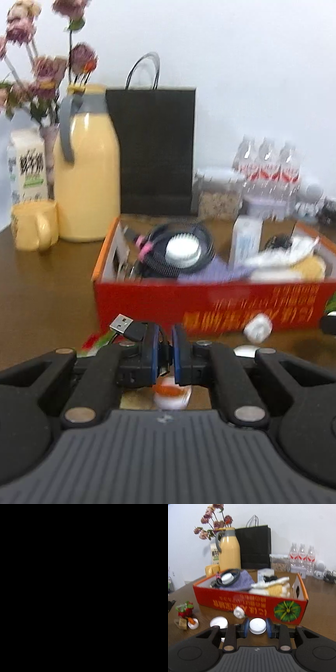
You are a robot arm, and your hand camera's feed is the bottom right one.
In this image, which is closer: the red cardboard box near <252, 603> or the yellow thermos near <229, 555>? Closer: the red cardboard box
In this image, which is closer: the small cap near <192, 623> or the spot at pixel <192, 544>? Closer: the small cap near <192, 623>
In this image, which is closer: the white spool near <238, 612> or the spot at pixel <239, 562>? Closer: the white spool near <238, 612>
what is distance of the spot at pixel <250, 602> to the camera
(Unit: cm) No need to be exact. Roughly 21 cm from the viewpoint.
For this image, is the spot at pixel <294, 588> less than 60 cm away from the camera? Yes.
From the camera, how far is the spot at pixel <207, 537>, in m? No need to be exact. About 0.57 m.
